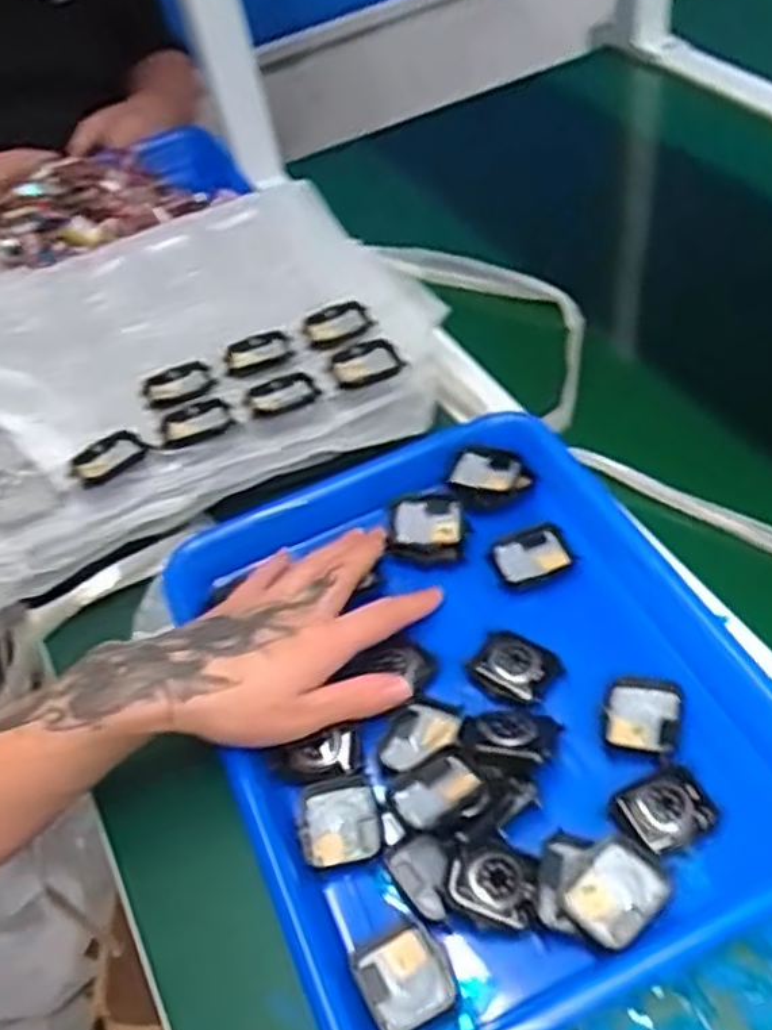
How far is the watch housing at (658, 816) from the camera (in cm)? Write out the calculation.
Edges: (630, 836), (702, 788)
Real span ≈ 4.0 cm
Apparent span = √((702 - 630)² + (836 - 788)²) = 87 px
Focal length ≈ 880 px
Distance = focal length × real span / apparent span = 880 × 4.0 / 87 = 40.5 cm
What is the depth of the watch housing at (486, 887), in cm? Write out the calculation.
Edges: (445, 885), (537, 885)
Real span ≈ 4.0 cm
Apparent span = 537 - 445 = 92 px
Distance = focal length × real span / apparent span = 880 × 4.0 / 92 = 38.3 cm
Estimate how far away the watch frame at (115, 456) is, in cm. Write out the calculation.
Edges: (73, 478), (142, 439)
Real span ≈ 4.8 cm
Apparent span = √((142 - 73)² + (478 - 439)²) = 79 px
Distance = focal length × real span / apparent span = 880 × 4.8 / 79 = 53.5 cm
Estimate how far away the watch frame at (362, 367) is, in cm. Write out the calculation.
Edges: (333, 376), (398, 352)
Real span ≈ 4.5 cm
Apparent span = √((398 - 333)² + (376 - 352)²) = 69 px
Distance = focal length × real span / apparent span = 880 × 4.5 / 69 = 57.4 cm
